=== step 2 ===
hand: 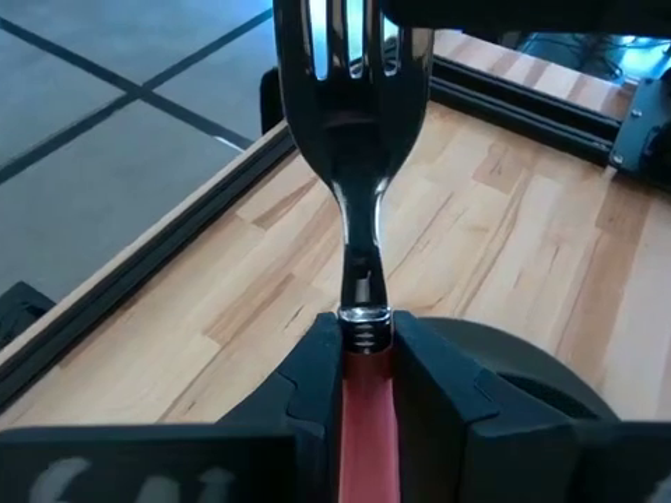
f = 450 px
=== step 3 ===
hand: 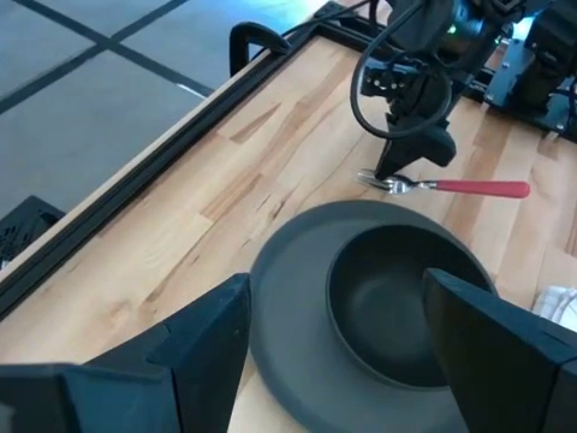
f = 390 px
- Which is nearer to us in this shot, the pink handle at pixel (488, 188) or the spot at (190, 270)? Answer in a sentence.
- The nearer one is the spot at (190, 270).
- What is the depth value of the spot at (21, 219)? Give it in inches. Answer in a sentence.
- It's roughly 29.2 inches from the lens.
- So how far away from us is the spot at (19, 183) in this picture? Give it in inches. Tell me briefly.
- Looks like 60.8 inches.
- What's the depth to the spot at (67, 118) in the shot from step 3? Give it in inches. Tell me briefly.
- Roughly 69.0 inches.
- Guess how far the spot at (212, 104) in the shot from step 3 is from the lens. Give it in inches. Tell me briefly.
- Estimated at 21.3 inches.
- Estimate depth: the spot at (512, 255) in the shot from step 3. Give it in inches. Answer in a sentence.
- The camera is 17.9 inches from the spot at (512, 255) in the shot from step 3.
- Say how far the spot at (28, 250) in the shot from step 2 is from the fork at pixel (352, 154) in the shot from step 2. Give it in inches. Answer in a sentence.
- The distance is about 68.6 inches.
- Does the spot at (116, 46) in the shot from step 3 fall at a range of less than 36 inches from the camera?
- No
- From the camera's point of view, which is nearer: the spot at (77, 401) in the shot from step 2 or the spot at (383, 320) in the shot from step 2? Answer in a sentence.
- The spot at (383, 320) in the shot from step 2 is closest.
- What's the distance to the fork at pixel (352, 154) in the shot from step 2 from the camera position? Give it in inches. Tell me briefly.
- Roughly 3.7 inches from the viewpoint.
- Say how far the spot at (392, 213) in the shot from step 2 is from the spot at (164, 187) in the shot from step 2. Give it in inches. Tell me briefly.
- Estimated: 56.7 inches.
